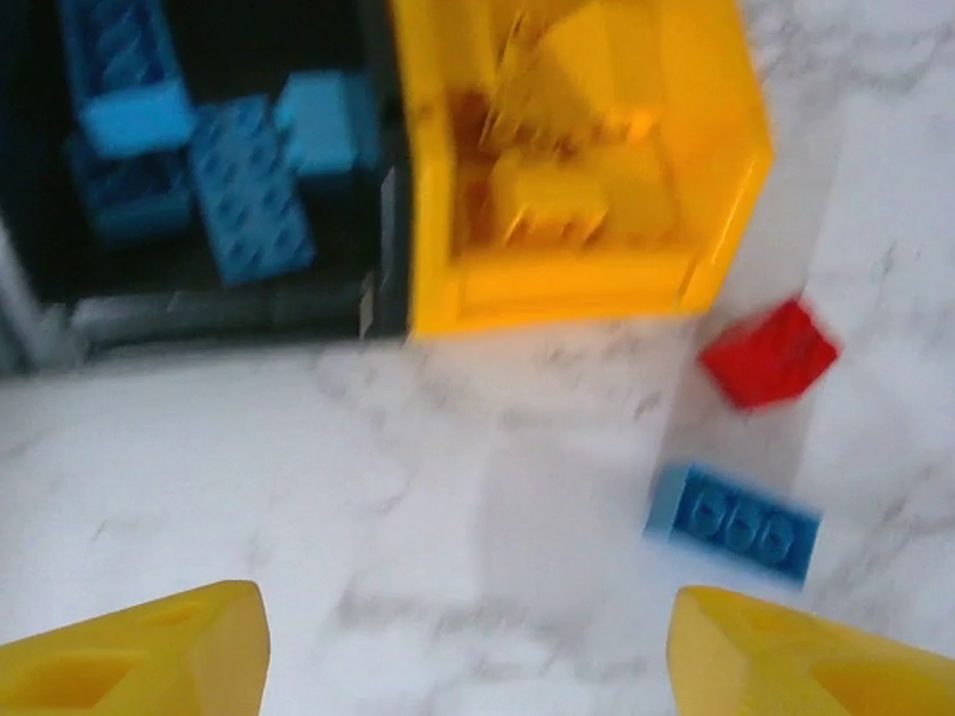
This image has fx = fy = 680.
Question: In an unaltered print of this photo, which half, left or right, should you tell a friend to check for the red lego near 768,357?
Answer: right

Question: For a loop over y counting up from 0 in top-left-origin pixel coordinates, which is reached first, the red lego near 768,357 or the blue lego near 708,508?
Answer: the red lego

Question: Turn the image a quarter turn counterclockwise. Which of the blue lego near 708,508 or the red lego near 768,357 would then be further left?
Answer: the red lego

